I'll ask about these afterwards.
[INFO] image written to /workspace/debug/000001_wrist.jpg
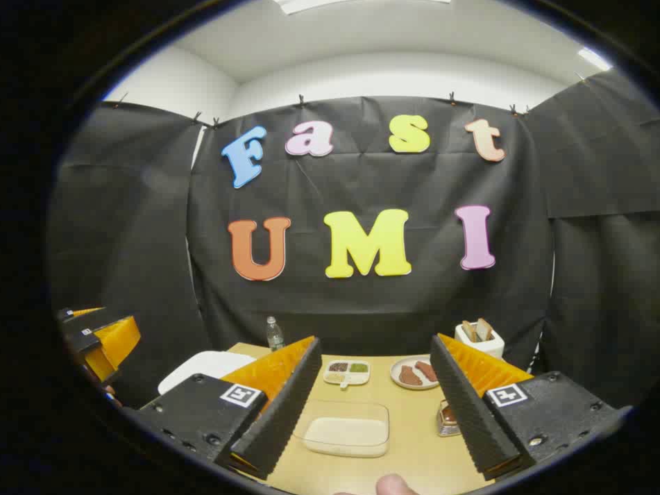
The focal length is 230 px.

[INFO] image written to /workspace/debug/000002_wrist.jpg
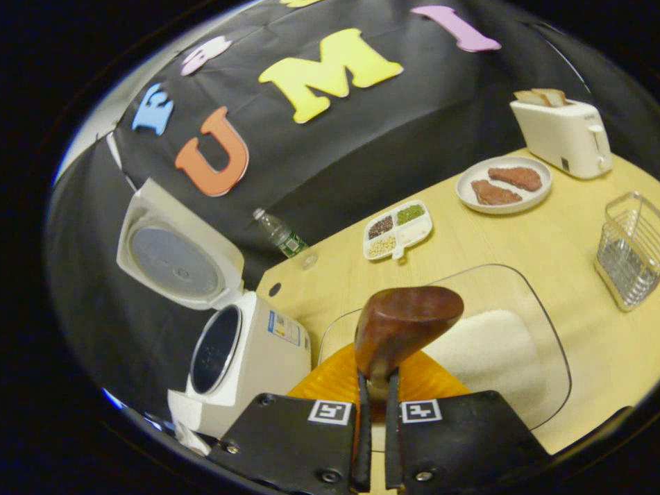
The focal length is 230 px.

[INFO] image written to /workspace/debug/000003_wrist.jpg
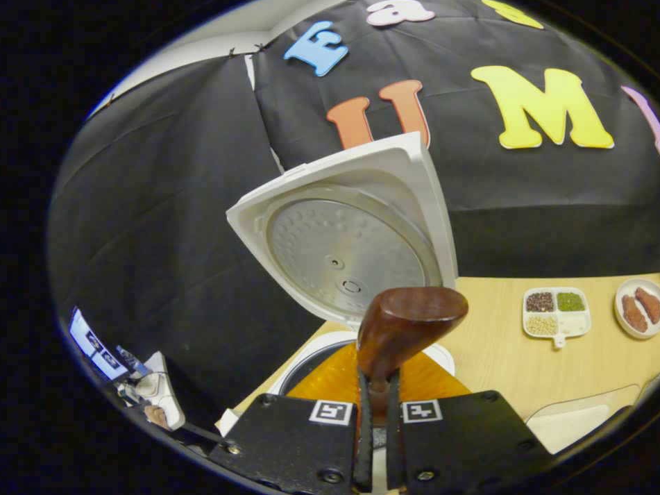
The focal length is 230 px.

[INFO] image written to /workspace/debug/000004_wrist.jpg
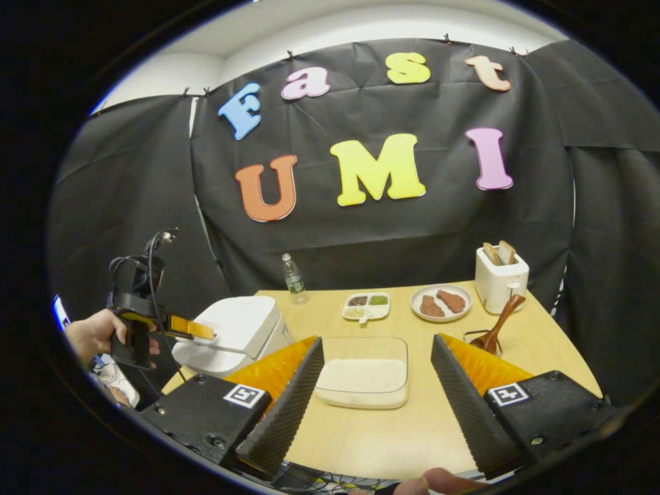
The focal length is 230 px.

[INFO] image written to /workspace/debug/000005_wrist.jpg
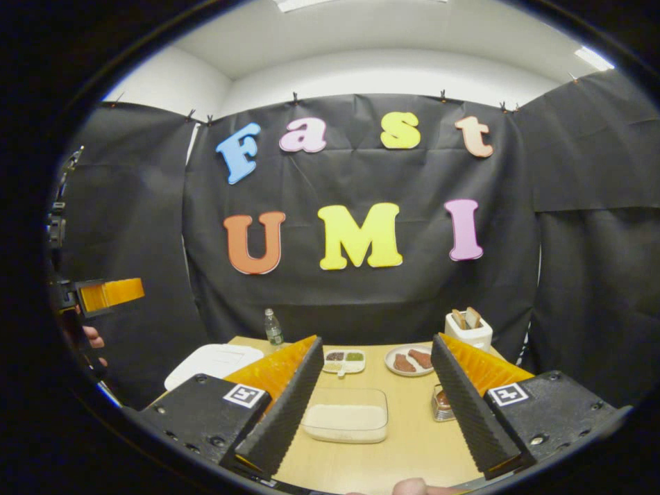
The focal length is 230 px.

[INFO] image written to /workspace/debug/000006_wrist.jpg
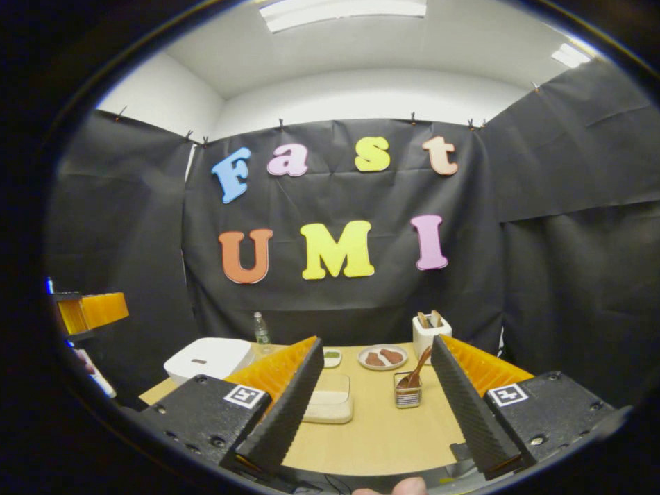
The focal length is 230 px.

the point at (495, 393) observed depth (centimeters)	4.8
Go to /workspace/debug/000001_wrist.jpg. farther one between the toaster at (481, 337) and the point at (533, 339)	point at (533, 339)
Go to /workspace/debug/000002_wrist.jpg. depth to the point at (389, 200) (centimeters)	66.4
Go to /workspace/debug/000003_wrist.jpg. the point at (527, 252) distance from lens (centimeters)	44.4
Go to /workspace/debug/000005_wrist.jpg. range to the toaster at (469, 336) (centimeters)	55.4
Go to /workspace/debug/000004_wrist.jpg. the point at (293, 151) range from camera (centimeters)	90.4
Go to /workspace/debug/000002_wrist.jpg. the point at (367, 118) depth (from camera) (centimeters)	53.1
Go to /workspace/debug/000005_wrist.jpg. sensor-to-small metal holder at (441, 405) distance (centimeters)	35.7
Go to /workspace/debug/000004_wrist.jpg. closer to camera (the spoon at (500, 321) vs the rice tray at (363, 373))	spoon
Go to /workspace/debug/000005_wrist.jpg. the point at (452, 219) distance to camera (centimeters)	92.4
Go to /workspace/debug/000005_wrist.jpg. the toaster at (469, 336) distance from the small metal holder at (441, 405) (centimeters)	29.3
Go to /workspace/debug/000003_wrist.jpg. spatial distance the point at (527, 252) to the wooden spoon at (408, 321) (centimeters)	64.8
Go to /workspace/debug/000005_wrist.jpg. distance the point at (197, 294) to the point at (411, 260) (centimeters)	113.3
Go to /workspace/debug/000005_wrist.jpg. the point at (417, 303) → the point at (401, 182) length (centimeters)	65.0
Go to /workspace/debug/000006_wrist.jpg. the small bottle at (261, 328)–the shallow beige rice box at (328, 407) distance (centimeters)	58.5
